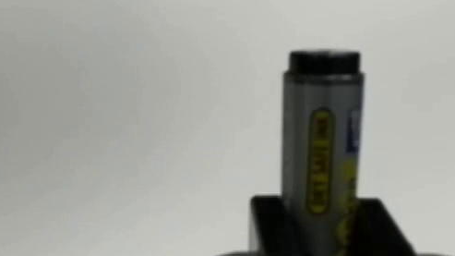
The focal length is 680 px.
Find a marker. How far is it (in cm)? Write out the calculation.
Location: (325, 79)
Opposite edges: (281, 195), (356, 199)
Span in pixels = √((356 - 281)² + (199 - 195)²) = 75 px
Real span ≈ 1.8 cm
Distance from the camera = focal length × real span / span in pixels = 680 × 1.8 / 75 = 16.3 cm
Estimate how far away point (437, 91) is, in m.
0.41
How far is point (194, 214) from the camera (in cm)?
35.0
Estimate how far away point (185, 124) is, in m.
0.38
